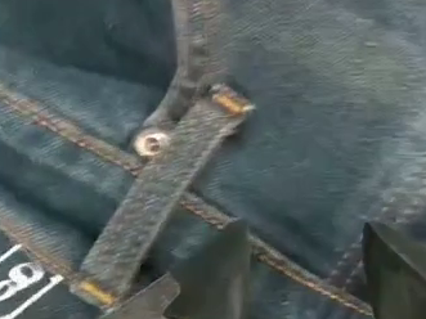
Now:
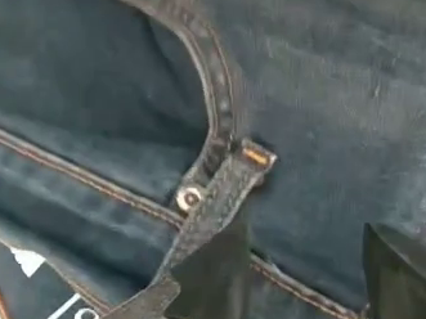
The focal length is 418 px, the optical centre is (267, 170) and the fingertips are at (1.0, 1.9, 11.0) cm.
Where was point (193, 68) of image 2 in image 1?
out of view
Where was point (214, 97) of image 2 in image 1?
[186, 29]
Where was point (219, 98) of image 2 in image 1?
[192, 31]
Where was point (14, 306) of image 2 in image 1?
out of view
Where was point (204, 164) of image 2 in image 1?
[169, 106]
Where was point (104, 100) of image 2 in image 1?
[56, 20]
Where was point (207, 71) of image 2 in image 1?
out of view
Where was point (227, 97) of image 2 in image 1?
[201, 31]
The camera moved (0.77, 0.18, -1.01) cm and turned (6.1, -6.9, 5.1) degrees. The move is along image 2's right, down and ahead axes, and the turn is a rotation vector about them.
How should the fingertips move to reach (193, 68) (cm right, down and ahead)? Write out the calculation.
Match in image 1: out of view, so can't triangulate
Depth by eye ≈ 17.7 cm
Right of the camera = (x − centre x) × depth / focal length = (193 − 267) × 17.7 / 418 = -3.1 cm
Down from the camera = (y − centre y) × depth / focal length = (68 − 170) × 17.7 / 418 = -4.3 cm
Offset = (right, down, depth) − fingertips = (-3.1, -4.3, 17.7) − (1.0, 1.9, 11.0) = (-4.1, -6.2, 6.7) cm
Between the fingers? no
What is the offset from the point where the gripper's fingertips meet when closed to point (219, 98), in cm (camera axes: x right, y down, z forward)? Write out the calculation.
Match in image 1: (192, 31)
Lens distortion: small
Corrected for the turn = (192, 31) rotated by (-6.1, 6.9, -5.1) degrees = (235, 85)
Parallax in x = 235 − 219 = 16 px
Pixels from centre = 235 − 267 = -32 px
Depth = (focal length × move right − pixels from centre × move ahead) / parallax = (418 × 0.77 − (-32) × (-1.01)) / 16 = (321.86 − 32.32) / 16 = 289.54 / 16 = 18.1 cm
Right of the camera = (x − centre x) × depth / focal length = (219 − 267) × 18.1 / 418 = -2.1 cm
Down from the camera = (y − centre y) × depth / focal length = (98 − 170) × 18.1 / 418 = -3.1 cm
Offset = (right, down, depth) − fingertips = (-2.1, -3.1, 18.1) − (1.0, 1.9, 11.0) = (-3.1, -5.0, 7.1) cm
Between the fingers? no
